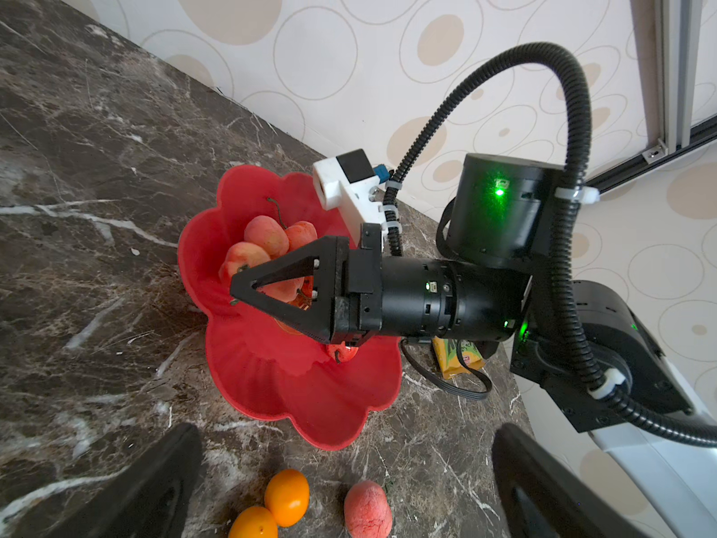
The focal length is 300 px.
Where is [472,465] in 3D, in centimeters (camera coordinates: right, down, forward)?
(16.7, 27.2, 45.3)

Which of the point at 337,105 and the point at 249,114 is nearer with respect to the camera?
the point at 249,114

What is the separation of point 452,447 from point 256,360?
12.74 inches

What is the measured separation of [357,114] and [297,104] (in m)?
0.090

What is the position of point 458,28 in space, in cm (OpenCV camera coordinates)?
(12.4, -28.2, 38.3)

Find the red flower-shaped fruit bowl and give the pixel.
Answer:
(291,400)

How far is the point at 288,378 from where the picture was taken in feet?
0.911

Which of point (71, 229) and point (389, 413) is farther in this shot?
point (389, 413)

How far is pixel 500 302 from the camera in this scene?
0.206 meters

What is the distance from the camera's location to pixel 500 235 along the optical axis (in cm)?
18.0

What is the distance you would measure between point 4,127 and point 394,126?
438 mm

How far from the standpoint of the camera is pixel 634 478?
0.630 feet

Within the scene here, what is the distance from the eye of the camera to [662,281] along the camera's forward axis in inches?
24.67

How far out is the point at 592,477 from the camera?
2.113 ft

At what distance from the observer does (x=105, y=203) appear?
8.82 inches

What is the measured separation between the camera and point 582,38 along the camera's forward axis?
1.396 ft

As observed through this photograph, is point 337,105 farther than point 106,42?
Yes

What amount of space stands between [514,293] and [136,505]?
0.699ft
